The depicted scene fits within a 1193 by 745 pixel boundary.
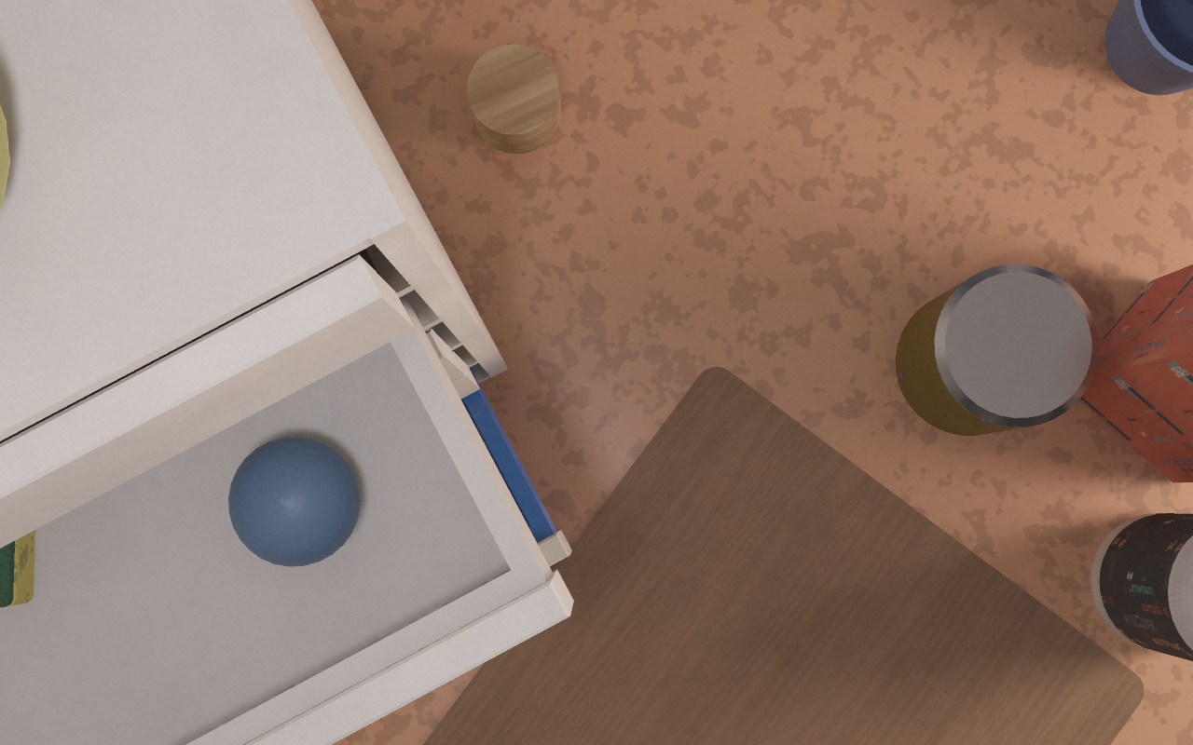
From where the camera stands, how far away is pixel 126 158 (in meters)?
0.41

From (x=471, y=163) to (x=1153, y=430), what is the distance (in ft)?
1.20

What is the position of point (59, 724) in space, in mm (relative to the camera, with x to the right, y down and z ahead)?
(-182, 119, 579)

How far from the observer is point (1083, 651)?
0.87 metres

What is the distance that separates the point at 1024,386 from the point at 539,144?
0.28m

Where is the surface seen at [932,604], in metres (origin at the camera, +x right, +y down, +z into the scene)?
(0.170, 0.118, 0.868)

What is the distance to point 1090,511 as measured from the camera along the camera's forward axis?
2.865ft

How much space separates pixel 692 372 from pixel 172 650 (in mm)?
367

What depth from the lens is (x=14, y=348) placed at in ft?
1.33

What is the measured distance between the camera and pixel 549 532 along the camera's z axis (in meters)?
0.80

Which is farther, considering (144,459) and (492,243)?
(492,243)

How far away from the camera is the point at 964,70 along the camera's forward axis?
890 millimetres

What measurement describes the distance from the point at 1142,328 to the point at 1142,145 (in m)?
0.13

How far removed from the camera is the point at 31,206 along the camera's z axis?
40.9 cm

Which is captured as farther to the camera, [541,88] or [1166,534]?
[541,88]

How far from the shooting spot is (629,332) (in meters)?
0.88

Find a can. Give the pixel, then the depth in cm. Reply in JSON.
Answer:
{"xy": [997, 352], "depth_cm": 76.9}

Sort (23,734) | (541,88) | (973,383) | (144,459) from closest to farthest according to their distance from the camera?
(144,459) → (23,734) → (973,383) → (541,88)
